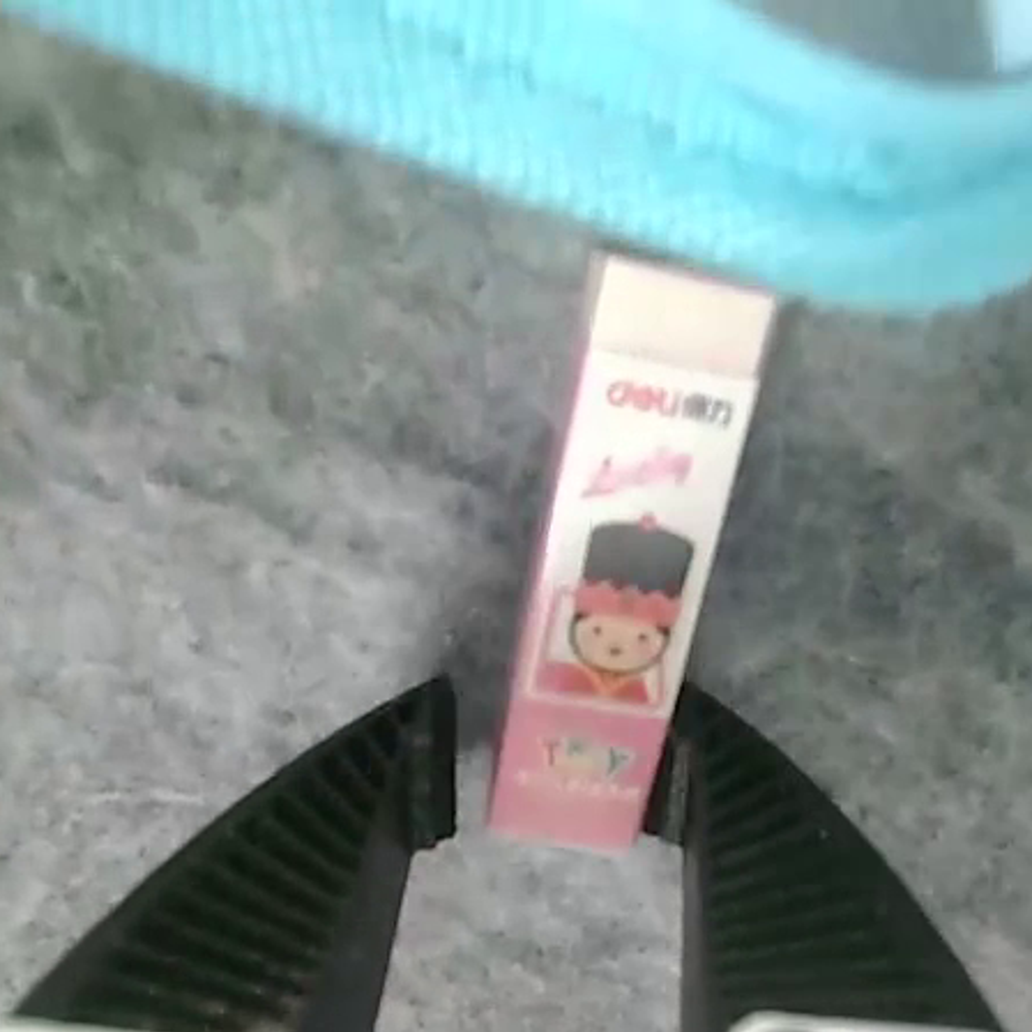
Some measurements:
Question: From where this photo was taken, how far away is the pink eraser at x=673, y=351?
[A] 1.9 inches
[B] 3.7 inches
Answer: B

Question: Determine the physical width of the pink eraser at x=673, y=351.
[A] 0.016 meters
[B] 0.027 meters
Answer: A

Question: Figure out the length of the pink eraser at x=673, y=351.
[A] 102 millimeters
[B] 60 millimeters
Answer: B

